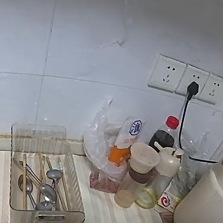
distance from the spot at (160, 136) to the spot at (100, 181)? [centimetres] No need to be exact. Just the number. 19
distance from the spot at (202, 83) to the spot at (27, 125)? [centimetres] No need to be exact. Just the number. 51
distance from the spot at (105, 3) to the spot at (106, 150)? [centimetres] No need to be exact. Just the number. 35
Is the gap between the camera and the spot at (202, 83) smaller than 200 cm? yes
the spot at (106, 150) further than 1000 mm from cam no
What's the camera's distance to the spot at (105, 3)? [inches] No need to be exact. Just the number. 19
